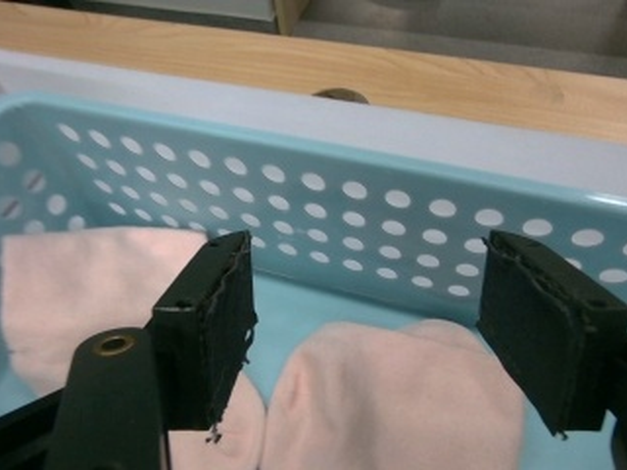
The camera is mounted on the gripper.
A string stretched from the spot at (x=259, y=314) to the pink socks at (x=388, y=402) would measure 7.0 centimetres.
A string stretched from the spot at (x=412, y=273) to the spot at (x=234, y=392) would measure 8.6 centimetres.
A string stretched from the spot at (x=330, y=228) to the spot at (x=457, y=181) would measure 5.5 centimetres.
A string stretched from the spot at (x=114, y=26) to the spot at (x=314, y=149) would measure 35.8 centimetres.
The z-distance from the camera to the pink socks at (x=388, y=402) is 15.6 centimetres.
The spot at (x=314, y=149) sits 14.0 centimetres from the camera.
